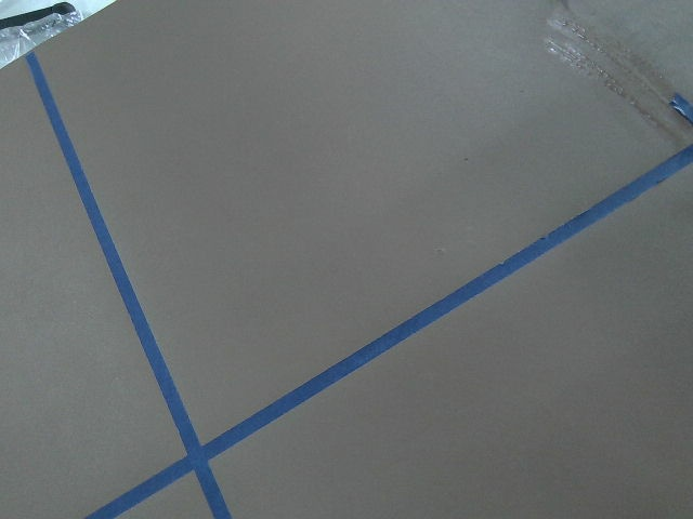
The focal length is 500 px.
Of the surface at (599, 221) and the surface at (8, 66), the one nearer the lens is the surface at (599, 221).
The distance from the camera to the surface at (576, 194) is 34 centimeters.
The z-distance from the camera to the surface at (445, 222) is 35 centimeters.
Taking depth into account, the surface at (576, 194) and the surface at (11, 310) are 42 centimeters apart.
